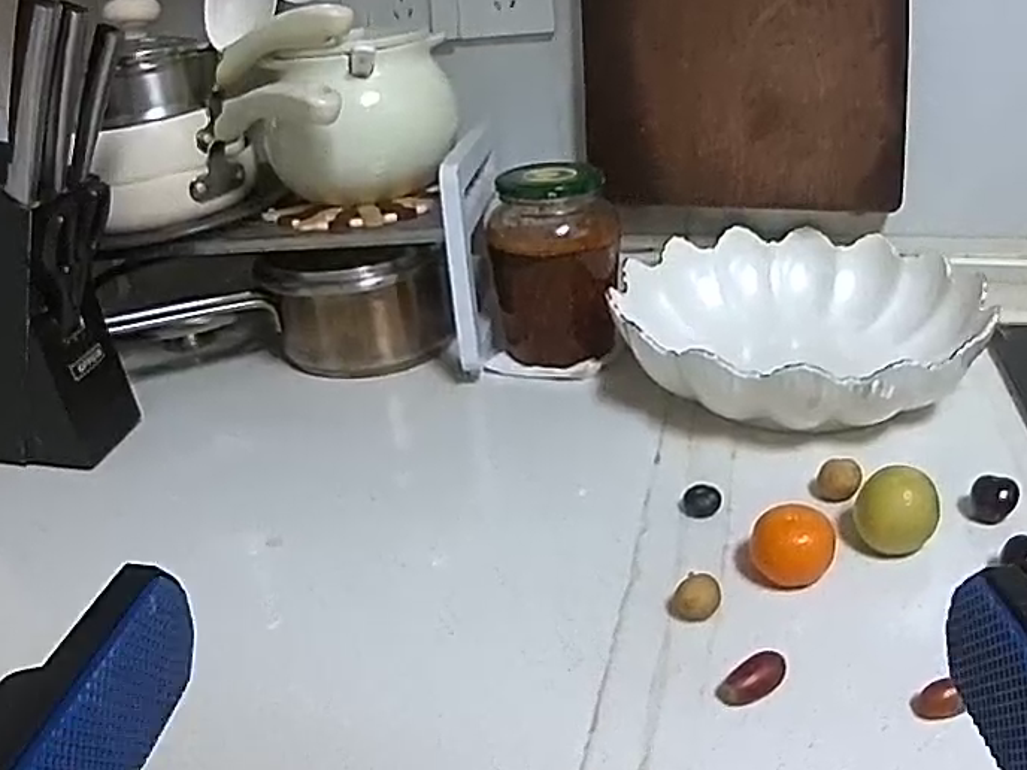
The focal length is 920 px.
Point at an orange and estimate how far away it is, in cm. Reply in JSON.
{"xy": [790, 551], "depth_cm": 44.0}
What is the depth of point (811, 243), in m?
0.77
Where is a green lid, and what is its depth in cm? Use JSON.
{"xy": [533, 181], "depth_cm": 67.5}
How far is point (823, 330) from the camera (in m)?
0.73
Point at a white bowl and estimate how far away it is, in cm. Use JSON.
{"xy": [806, 336], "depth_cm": 72.3}
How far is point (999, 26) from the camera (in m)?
0.69
